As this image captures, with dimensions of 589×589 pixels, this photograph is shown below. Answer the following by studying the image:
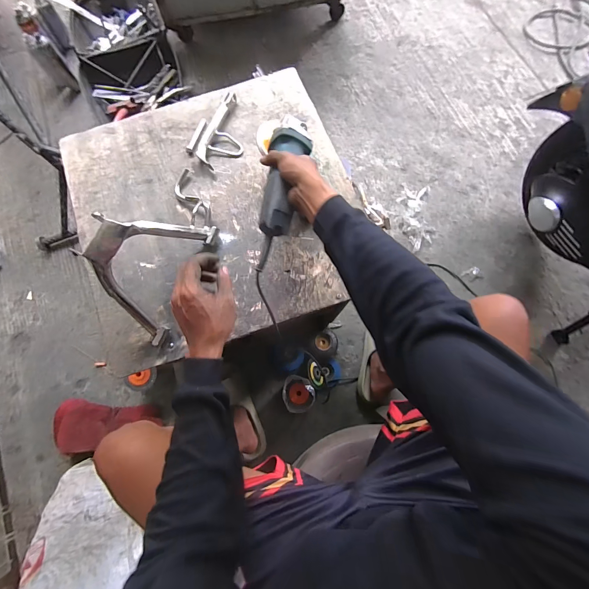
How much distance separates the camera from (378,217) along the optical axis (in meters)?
1.024

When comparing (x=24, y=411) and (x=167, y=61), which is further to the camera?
(x=167, y=61)

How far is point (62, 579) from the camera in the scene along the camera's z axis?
27.09 inches

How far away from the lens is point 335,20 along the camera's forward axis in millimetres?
1438

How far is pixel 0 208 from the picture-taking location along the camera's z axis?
1190 mm

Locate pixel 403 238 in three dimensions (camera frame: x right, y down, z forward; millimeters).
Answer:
(404, -209, 1122)

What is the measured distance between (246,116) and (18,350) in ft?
3.650

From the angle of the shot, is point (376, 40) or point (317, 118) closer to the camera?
point (317, 118)

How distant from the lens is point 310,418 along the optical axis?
968 mm

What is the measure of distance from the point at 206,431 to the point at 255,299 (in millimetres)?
292

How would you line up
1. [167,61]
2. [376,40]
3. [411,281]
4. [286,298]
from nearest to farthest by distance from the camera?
1. [411,281]
2. [286,298]
3. [167,61]
4. [376,40]

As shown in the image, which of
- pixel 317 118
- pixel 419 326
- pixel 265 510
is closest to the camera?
pixel 419 326

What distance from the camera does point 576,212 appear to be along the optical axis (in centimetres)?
84.7

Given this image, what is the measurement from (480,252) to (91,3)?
1967mm

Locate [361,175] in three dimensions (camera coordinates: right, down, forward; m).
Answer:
(0.264, -0.468, 1.194)

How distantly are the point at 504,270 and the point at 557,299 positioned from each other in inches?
8.08

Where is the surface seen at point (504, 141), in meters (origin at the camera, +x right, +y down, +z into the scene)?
(0.865, -0.631, 1.248)

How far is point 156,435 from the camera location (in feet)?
1.601

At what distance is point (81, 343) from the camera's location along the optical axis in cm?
105.2

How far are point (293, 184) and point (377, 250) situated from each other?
0.199 meters

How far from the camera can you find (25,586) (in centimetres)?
68.4

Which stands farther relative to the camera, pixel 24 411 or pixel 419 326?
pixel 24 411

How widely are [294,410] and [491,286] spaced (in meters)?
0.854
